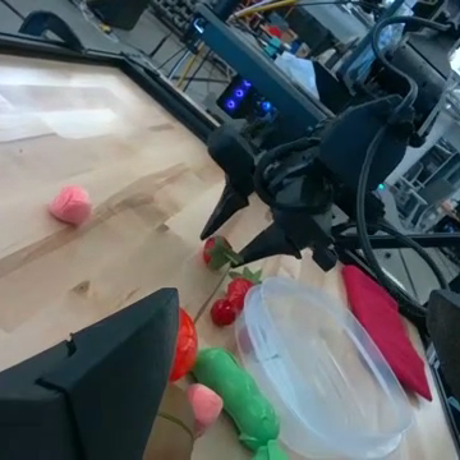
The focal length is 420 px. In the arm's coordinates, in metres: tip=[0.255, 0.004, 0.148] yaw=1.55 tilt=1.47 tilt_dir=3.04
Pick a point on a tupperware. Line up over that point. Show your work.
Tupperware: pixel (322, 364)
Where the gripper would land: below the image
Error right in the image ~ 0.216 m
Error up in the image ~ 0.258 m
Image right, in the arm's axes = (cos(yaw), sin(yaw)) = (cos(1.55), sin(1.55)) = (0.021, 1.000)
Image up, in the arm's axes = (-sin(yaw), cos(yaw)) = (-1.000, 0.021)
Move = error right * image right + error up * image up = 0.216 * (0.021, 1.000) + 0.258 * (-1.000, 0.021) = (-0.253, 0.221) m
New position = tip + move = (0.255, 0.004) + (-0.253, 0.221) = (0.002, 0.225) m
Distance to move = sqrt((-0.253)**2 + 0.221**2) = 0.336 m
Lined up before moving (within 0.02 m)? 0.336 >= 0.02, so no
